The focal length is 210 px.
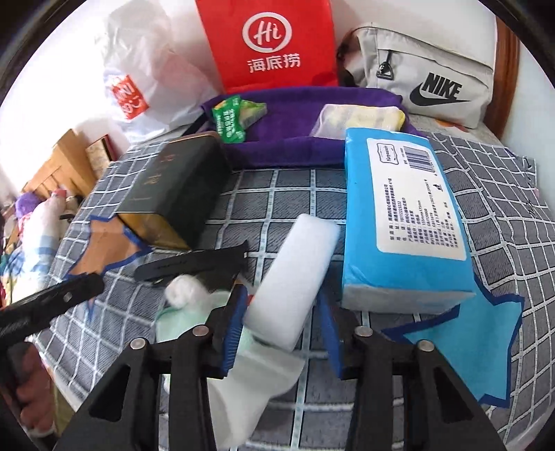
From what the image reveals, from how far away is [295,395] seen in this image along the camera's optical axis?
0.115m

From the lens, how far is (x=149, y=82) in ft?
0.815

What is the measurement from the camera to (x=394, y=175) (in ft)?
0.444

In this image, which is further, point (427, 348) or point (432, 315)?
point (432, 315)

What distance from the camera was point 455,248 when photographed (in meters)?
0.098

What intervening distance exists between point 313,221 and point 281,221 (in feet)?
0.230

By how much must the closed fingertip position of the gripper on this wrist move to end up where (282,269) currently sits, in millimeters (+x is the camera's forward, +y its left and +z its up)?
(-15, 1, 19)

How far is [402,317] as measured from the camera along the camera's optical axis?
0.434 feet

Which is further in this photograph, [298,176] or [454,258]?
[298,176]

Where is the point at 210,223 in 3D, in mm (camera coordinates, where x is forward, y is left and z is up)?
(212, 74, 13)

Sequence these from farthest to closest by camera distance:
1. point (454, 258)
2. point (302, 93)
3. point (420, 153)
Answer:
point (302, 93), point (420, 153), point (454, 258)

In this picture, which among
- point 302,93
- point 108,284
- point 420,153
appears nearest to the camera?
point 420,153

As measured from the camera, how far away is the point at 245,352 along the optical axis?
12.1 cm

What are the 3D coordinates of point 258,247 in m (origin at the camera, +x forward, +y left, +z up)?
(0.186, 0.020, -0.010)

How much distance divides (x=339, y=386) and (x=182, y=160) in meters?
0.230

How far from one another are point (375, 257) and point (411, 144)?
0.405ft

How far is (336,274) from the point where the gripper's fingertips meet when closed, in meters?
0.053

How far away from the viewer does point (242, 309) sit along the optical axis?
0.101 meters

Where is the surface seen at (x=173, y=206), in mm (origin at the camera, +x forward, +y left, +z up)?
(160, 89, 24)

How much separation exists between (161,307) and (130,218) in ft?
0.287

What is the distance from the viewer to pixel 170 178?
16.6cm

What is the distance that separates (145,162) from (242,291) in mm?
363

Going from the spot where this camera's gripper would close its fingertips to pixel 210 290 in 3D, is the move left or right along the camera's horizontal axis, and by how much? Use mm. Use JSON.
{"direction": "left", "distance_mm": 60}

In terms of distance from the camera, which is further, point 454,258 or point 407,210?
point 407,210

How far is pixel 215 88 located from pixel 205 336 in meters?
0.468

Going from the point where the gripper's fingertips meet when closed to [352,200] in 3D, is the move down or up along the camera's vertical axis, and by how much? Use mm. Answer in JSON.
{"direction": "up", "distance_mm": 60}

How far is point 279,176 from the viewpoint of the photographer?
0.235 m
